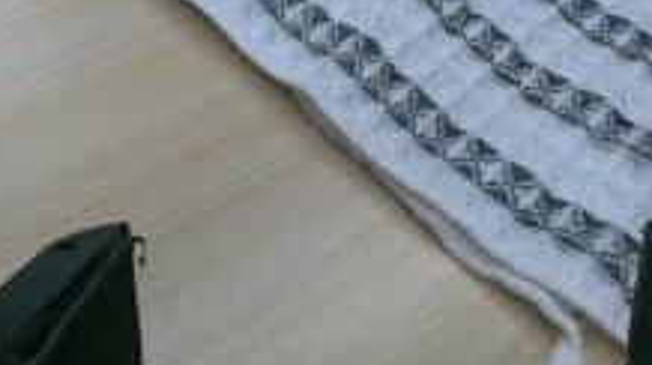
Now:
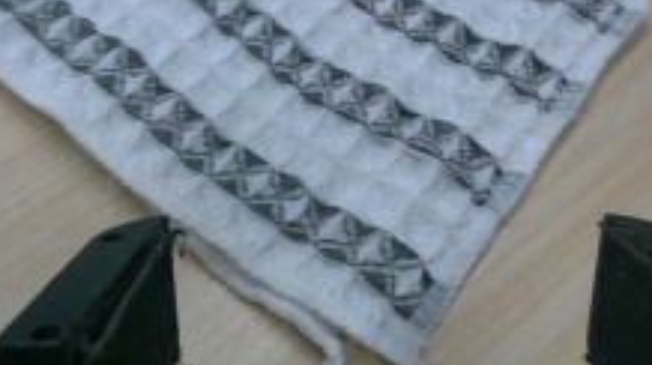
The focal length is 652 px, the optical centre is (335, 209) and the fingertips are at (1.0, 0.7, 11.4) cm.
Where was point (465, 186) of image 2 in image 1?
out of view
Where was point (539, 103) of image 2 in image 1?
out of view
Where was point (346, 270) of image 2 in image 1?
[584, 257]
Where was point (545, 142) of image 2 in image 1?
out of view
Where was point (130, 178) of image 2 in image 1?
[373, 153]
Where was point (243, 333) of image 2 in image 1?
[476, 307]
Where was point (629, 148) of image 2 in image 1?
out of view
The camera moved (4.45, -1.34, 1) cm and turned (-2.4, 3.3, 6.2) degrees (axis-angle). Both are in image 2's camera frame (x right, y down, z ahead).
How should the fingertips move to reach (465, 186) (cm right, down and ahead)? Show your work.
In image 1: out of view, so can't triangulate
Estimated depth ~ 15.3 cm
Right of the camera = (x - centre x) * depth / focal length = (465 - 335) * 15.3 / 652 = 3.1 cm
Down from the camera = (y - centre y) * depth / focal length = (186 - 209) * 15.3 / 652 = -0.5 cm
Offset = (right, down, depth) - fingertips = (3.1, -0.5, 15.3) - (1.0, 0.7, 11.4) = (2.1, -1.2, 3.9) cm
Would closing now pinch that exact spot? no
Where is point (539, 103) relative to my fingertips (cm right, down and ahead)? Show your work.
In image 1: out of view, so can't triangulate
Estimated depth ~ 16.8 cm
Right of the camera = (x - centre x) * depth / focal length = (539 - 335) * 16.8 / 652 = 5.3 cm
Down from the camera = (y - centre y) * depth / focal length = (103 - 209) * 16.8 / 652 = -2.7 cm
Offset = (right, down, depth) - fingertips = (5.3, -2.7, 16.8) - (1.0, 0.7, 11.4) = (4.3, -3.4, 5.4) cm
Would closing now pinch that exact spot? no
